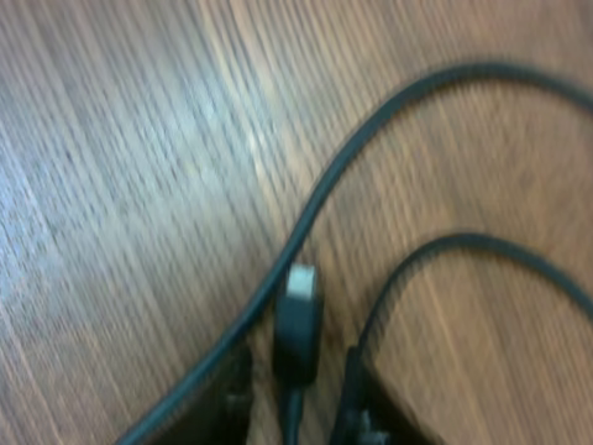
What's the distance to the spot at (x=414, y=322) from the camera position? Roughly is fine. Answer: 5 in
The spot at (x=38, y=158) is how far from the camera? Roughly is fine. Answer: 4 in
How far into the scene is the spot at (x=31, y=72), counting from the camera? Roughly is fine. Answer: 4 in
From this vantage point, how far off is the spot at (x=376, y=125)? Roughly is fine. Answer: 5 in
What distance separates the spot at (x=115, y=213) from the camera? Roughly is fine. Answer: 4 in
